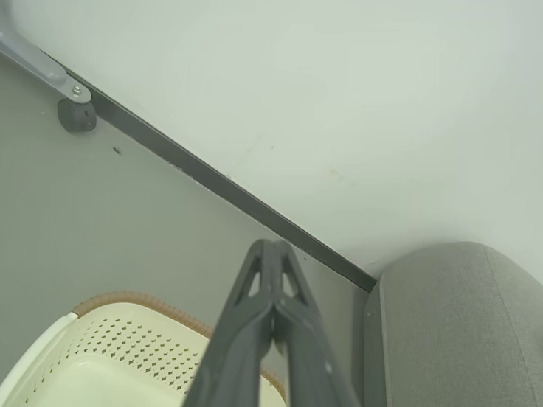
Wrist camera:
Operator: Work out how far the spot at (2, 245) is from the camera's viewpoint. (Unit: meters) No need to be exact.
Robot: It's roughly 0.45 m from the lens.
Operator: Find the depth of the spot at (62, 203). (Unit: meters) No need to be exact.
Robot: 0.54 m.
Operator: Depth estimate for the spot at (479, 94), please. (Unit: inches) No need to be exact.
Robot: It's 22 in away.
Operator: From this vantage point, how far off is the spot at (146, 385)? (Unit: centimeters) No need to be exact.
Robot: The spot at (146, 385) sits about 46 cm away.
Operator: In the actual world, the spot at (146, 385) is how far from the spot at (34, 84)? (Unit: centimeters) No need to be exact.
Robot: Somewhere around 55 cm.
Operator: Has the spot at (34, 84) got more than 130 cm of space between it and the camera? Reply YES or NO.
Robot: NO.
